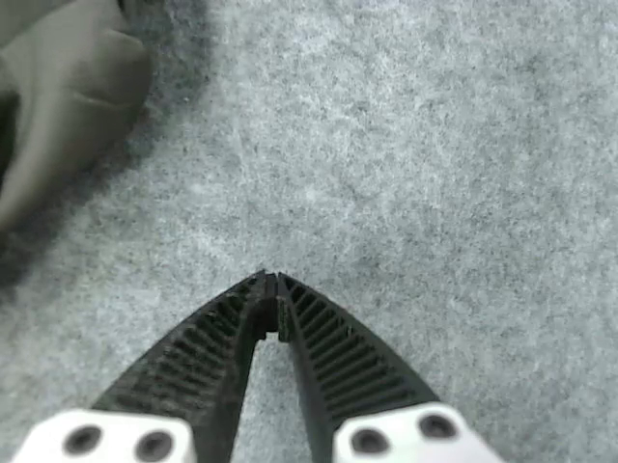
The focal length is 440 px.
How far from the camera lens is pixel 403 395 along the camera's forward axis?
0.089 m

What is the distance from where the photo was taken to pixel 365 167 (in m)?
0.156

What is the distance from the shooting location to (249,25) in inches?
6.08

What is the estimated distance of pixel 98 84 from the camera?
0.120m

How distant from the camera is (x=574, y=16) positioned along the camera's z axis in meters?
0.166

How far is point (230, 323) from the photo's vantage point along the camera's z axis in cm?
11.2

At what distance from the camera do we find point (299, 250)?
152 millimetres

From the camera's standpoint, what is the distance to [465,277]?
158mm

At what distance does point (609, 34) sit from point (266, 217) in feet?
0.491

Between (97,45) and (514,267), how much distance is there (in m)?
0.152

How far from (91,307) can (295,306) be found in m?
0.072

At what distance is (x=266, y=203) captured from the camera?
152 mm

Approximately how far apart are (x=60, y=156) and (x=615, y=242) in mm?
190

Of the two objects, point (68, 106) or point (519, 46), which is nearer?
point (68, 106)

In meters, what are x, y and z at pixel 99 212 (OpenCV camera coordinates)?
(-0.068, -0.004, 0.147)

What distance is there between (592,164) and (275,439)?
0.153 m

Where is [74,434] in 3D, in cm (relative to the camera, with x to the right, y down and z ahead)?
(-3.8, 3.5, 7.3)

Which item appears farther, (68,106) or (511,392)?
(511,392)

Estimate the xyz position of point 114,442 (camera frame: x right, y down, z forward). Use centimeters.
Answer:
(-3.1, 3.5, 7.1)

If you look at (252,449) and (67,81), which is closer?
(67,81)

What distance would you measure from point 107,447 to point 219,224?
0.088m
